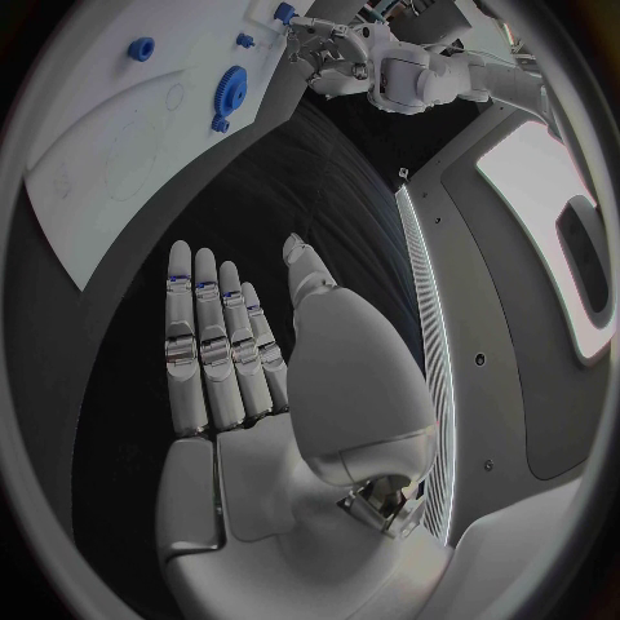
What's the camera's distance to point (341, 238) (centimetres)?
The depth is 103.9 cm.
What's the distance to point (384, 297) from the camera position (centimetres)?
Close to 123.0 cm.
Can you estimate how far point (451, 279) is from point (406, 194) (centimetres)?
roughly 164.5 cm
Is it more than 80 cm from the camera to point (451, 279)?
yes
